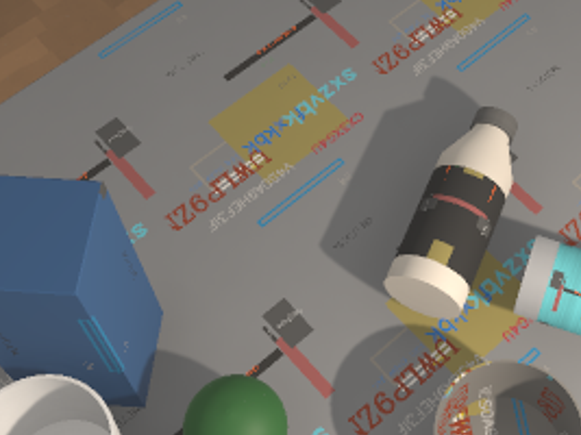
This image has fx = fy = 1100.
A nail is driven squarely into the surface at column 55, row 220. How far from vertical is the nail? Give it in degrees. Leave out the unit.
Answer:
0
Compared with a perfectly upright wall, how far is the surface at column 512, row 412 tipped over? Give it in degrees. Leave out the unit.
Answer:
89
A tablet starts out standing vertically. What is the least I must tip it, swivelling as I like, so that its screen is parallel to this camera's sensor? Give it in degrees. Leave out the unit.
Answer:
63
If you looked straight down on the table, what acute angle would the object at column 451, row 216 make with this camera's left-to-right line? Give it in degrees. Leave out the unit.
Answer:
65
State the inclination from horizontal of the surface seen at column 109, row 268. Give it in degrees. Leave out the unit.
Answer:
90
